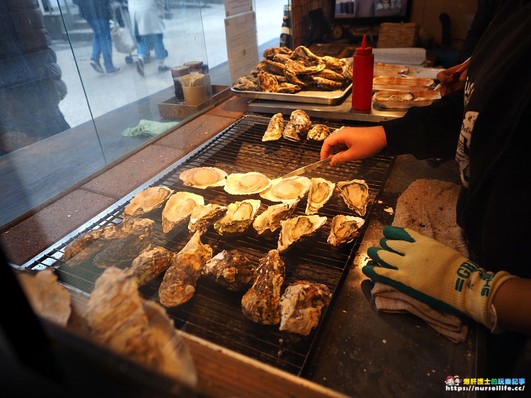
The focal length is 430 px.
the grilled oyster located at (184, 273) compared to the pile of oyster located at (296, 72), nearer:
The grilled oyster.
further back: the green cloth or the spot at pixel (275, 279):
The green cloth.
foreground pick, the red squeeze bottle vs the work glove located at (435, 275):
The work glove.
